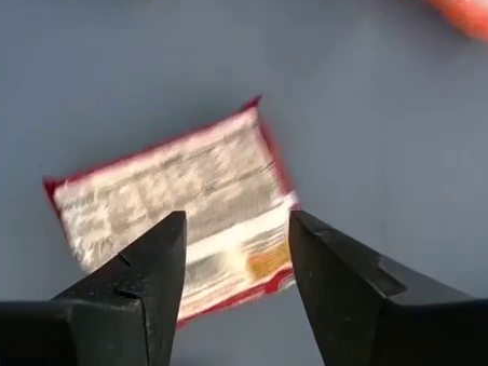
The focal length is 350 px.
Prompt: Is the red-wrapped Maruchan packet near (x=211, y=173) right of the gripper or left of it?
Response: Left

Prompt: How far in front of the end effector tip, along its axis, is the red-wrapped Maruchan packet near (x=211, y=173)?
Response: 0.082 m

